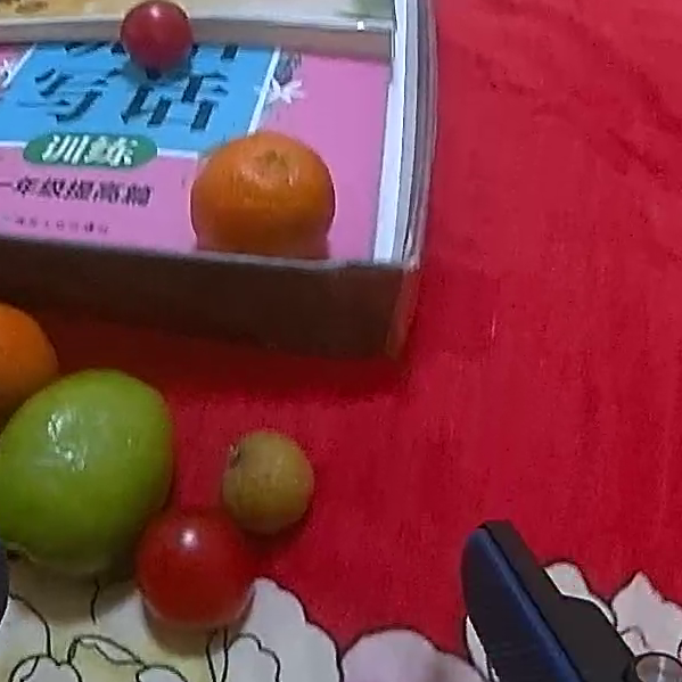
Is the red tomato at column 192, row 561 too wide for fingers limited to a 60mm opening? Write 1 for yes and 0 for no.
0

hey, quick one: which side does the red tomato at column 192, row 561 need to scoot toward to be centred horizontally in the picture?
right

